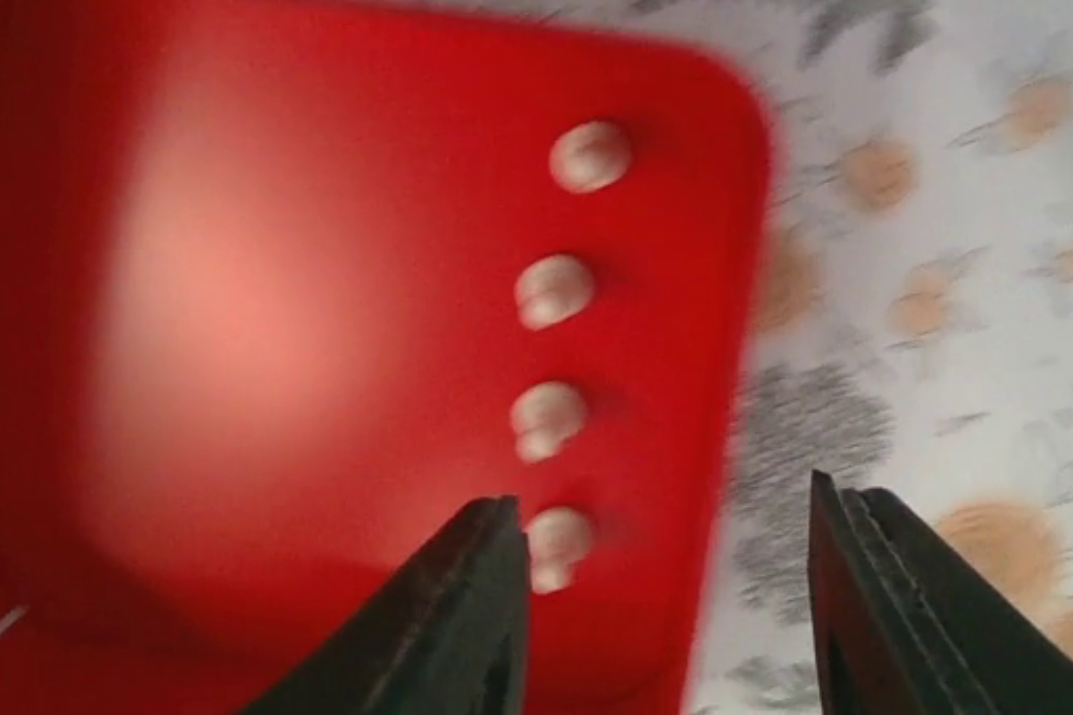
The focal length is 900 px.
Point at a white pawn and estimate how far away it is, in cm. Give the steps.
Pixel: (562, 535)
Edges: (557, 508), (564, 587)
Size in the image = sqrt((564 - 557)^2 + (587 - 508)^2) = 79 px
Real size ≈ 2.2 cm
Distance from the camera = focal length * real size / size in the image = 900 * 2.2 / 79 = 25.1 cm
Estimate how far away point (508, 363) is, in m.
0.232
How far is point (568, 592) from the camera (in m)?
0.246
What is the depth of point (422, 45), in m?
0.216
